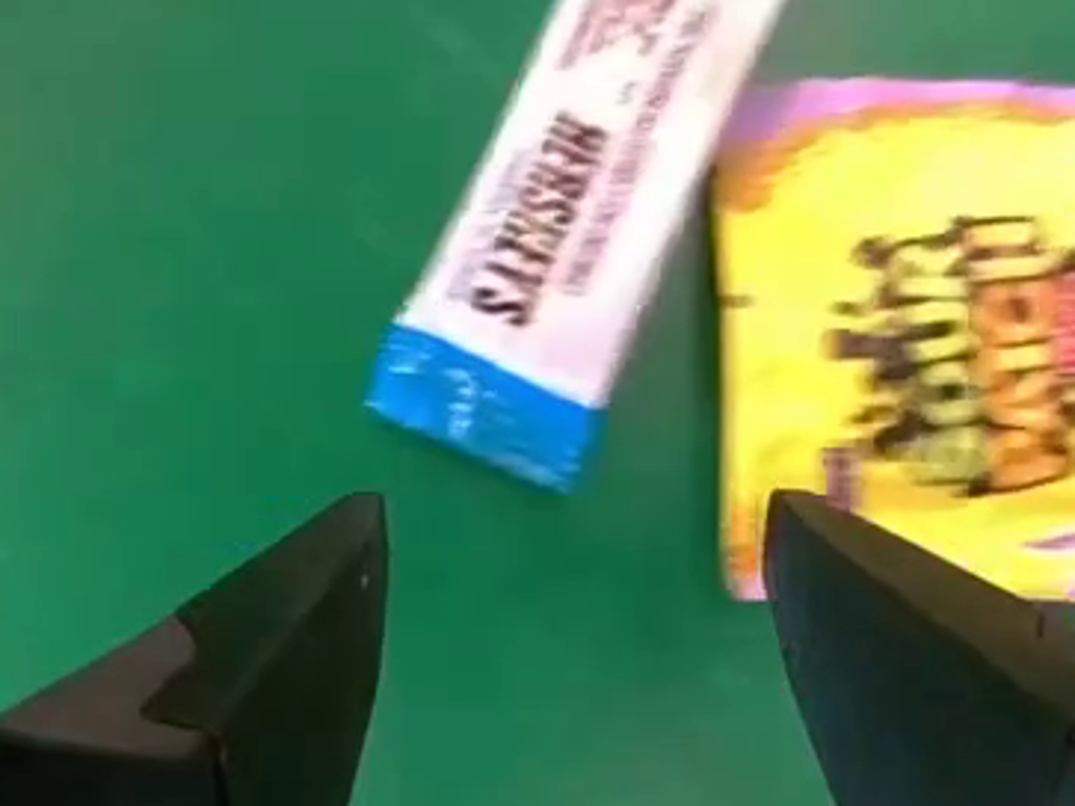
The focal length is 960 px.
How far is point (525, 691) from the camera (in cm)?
14.4
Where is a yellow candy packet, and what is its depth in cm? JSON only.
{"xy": [999, 348], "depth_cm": 13.6}
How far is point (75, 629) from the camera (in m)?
0.145
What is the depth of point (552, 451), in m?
0.139
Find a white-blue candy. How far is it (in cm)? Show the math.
Pixel: (599, 143)
Edges: (510, 104), (694, 187)
Apparent size = √((694 − 510)² + (187 − 104)²) = 202 px
Physical size ≈ 2.9 cm
Distance = focal length × physical size / apparent size = 960 × 2.9 / 202 = 13.8 cm
